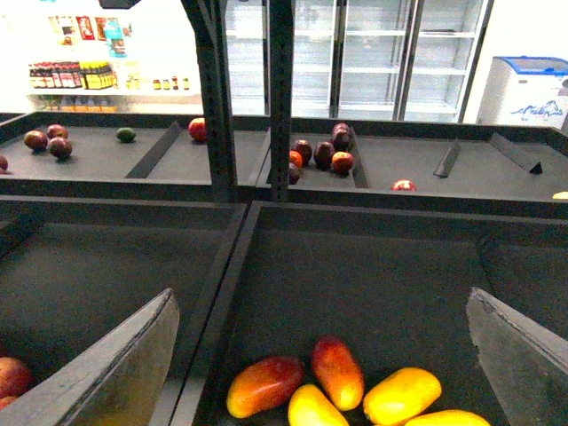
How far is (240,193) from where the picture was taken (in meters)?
0.996

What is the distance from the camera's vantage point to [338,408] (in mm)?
472

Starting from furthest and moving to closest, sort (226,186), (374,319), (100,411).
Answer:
(226,186) → (374,319) → (100,411)

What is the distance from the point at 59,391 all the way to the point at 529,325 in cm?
9.9

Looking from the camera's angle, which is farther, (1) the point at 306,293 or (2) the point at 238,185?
(2) the point at 238,185

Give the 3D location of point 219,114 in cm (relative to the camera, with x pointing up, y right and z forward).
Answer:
(23.7, -14.8, 80.8)

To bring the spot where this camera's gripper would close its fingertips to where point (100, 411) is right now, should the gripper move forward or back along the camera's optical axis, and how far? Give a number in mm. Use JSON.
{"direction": "back", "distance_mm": 34}

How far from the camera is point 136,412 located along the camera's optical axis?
0.079 metres

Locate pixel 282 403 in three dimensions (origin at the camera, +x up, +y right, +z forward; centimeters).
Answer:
(-25.7, -0.2, 48.5)

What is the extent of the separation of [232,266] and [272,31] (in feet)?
1.619

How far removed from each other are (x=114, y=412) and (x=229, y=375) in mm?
520

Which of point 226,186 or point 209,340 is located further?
point 226,186

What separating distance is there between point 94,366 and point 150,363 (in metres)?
0.017

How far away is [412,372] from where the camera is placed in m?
0.505

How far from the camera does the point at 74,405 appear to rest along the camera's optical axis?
0.198ft

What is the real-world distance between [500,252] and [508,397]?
2.940ft

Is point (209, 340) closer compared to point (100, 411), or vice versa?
point (100, 411)

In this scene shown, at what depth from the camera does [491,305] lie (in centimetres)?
8.9

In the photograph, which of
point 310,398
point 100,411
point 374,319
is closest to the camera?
point 100,411

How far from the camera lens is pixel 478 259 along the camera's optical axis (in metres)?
0.815

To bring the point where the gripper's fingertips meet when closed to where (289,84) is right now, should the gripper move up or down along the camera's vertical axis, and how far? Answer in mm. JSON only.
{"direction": "up", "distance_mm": 322}

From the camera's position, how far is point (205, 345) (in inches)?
20.66

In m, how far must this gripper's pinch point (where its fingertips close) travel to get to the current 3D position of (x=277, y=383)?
0.432

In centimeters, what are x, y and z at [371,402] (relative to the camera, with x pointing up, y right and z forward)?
(-24.8, 11.7, 47.0)

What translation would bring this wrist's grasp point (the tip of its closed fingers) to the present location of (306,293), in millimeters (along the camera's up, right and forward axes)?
(-132, 38, 621)

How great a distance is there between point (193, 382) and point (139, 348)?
1.478 feet

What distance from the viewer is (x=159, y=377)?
8.9cm
